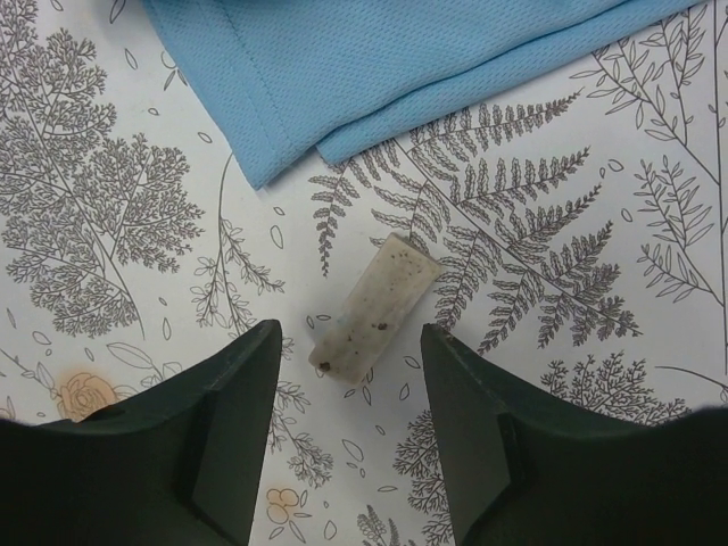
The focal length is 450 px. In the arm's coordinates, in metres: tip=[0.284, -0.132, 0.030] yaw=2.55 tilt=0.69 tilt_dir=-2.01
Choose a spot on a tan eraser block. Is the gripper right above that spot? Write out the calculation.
Tan eraser block: at (400, 273)
Going straight down, the gripper lands at: (352, 327)
Offset right in the image: about 0.016 m
Offset up in the image: about 0.019 m
Image right, in the arm's axes = (cos(yaw), sin(yaw)) = (cos(2.55), sin(2.55)) = (-0.830, 0.558)
Image up, in the arm's axes = (-sin(yaw), cos(yaw)) = (-0.558, -0.830)
Move = offset right * image right + offset up * image up = 0.016 * (-0.830, 0.558) + 0.019 * (-0.558, -0.830) = (-0.024, -0.007) m
Target = tip + move = (0.284, -0.132) + (-0.024, -0.007) = (0.260, -0.139) m
Length of the move = sqrt((-0.024)^2 + (-0.007)^2) = 0.025 m
Lined up (within 0.02 m)? 0.025 >= 0.02, so no
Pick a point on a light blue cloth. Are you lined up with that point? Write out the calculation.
Light blue cloth: at (339, 76)
Going straight down, the gripper lands at: (352, 327)
Offset right in the image: about -0.004 m
Offset up in the image: about 0.081 m
Image right, in the arm's axes = (cos(yaw), sin(yaw)) = (cos(2.55), sin(2.55)) = (-0.830, 0.558)
Image up, in the arm's axes = (-sin(yaw), cos(yaw)) = (-0.558, -0.830)
Move = offset right * image right + offset up * image up = -0.004 * (-0.830, 0.558) + 0.081 * (-0.558, -0.830) = (-0.042, -0.069) m
Target = tip + move = (0.284, -0.132) + (-0.042, -0.069) = (0.242, -0.201) m
Length of the move = sqrt((-0.042)^2 + (-0.069)^2) = 0.081 m
Lined up (within 0.02 m)? 0.081 >= 0.02, so no
